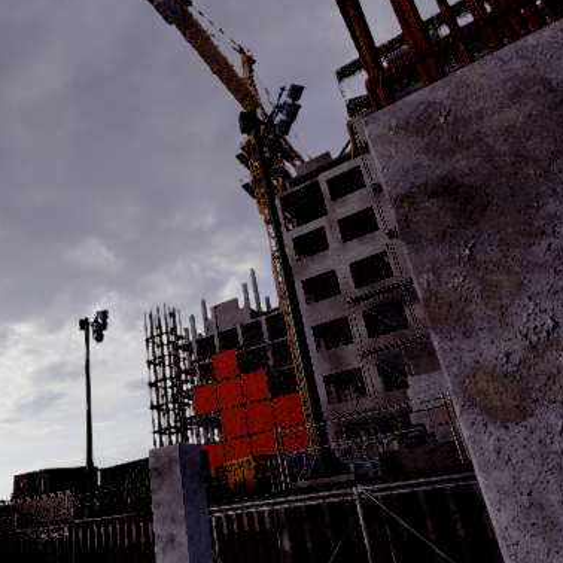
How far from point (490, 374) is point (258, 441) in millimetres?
62617

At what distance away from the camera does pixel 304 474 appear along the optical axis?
99.4 feet

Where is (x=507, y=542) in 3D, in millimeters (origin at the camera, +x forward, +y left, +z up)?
(996, -436, -520)

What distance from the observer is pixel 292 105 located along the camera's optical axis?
574 inches

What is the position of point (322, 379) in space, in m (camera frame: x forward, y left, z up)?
(36.23, -2.82, -7.42)

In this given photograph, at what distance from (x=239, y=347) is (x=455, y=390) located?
2616 inches

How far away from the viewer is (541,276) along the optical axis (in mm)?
1129

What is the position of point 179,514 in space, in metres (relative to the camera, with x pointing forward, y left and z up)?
(6.73, 1.52, -3.45)

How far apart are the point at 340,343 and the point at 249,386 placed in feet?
72.8

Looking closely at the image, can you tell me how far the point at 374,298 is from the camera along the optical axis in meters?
36.3

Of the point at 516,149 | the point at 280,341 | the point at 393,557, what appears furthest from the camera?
the point at 280,341

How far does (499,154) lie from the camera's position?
1.25 metres

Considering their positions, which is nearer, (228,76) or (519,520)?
(519,520)

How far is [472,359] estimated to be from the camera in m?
1.13

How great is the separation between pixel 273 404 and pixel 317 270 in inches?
1092

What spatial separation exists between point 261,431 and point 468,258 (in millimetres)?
62436

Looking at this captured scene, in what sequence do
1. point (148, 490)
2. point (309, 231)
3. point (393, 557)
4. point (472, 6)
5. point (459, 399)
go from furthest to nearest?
point (309, 231)
point (148, 490)
point (393, 557)
point (472, 6)
point (459, 399)

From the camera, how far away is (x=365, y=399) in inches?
1357

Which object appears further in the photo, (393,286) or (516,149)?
(393,286)

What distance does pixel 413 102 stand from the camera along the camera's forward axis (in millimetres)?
1397

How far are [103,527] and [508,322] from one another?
25.5 meters

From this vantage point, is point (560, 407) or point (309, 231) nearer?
point (560, 407)

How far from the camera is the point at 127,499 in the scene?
76.9 ft
